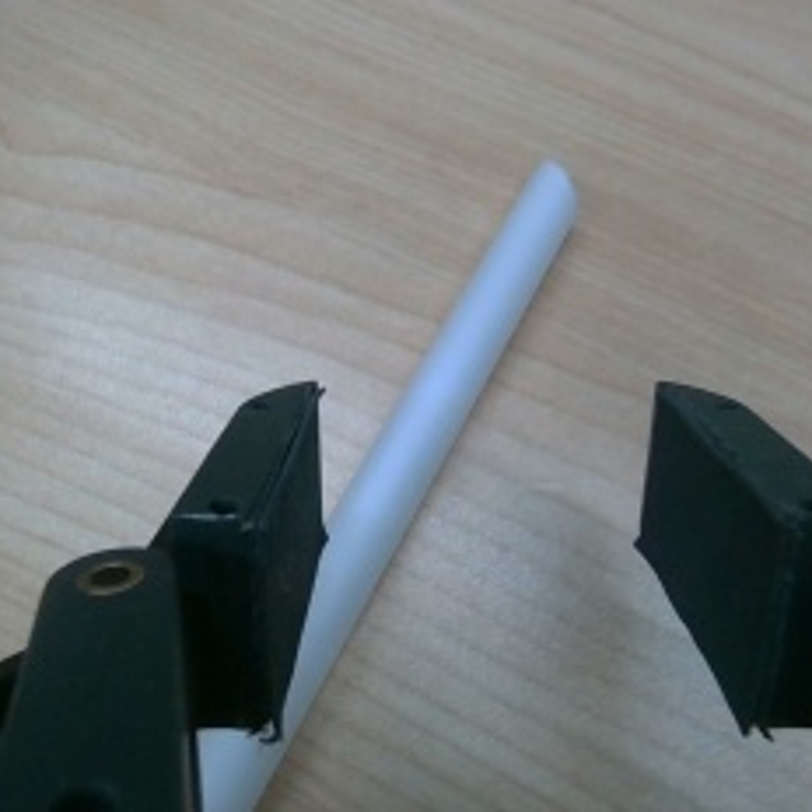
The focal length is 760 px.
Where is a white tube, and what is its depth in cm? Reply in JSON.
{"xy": [376, 512], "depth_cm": 12.7}
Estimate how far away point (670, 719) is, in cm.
11.8
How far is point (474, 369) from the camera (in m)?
0.14
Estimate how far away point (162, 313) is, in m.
0.15
